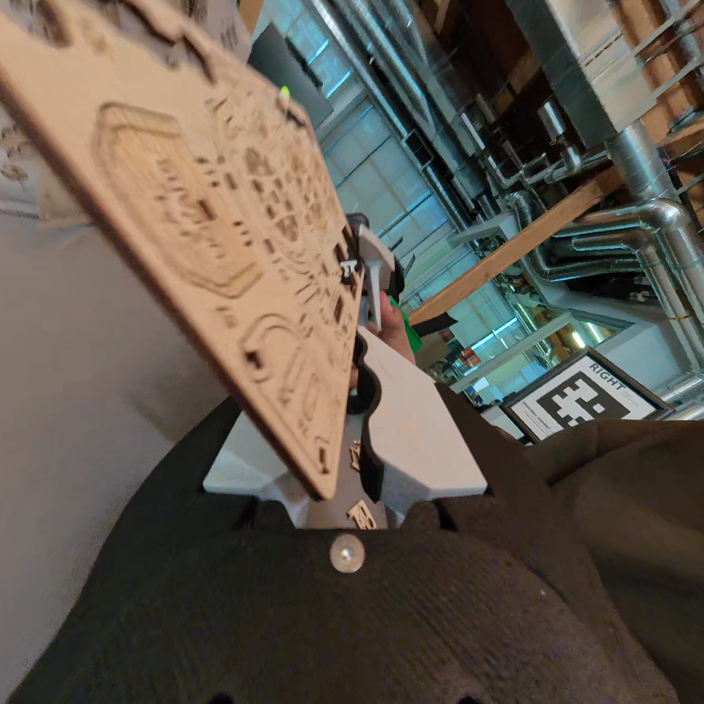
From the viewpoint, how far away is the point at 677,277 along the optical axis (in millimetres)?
2111

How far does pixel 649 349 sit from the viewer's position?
2.664 m

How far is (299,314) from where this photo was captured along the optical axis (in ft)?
0.249

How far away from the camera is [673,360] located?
265.1 cm

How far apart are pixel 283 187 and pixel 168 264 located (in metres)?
0.062

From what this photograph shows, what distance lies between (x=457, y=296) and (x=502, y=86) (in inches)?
109.17

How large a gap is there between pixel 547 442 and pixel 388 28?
5594 mm

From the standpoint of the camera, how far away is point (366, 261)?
19.4 centimetres

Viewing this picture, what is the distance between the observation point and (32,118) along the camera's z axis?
0.031 metres

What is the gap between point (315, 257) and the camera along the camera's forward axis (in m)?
0.099

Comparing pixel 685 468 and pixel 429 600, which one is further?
pixel 685 468

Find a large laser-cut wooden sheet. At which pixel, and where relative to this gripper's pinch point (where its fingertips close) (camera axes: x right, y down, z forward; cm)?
[183,213], offset (-2.7, -0.8, -10.6)

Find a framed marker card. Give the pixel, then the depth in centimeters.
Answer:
(586, 400), 82.6 centimeters

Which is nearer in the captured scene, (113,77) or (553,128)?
(113,77)

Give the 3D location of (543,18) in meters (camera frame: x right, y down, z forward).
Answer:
(1.229, -2.144, 1.899)

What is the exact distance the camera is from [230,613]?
0.043m

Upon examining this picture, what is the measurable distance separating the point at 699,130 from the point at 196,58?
11.200 ft

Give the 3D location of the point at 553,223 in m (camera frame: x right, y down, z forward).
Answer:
(1.803, -1.151, 2.638)

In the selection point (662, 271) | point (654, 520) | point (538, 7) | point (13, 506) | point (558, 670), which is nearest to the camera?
point (558, 670)
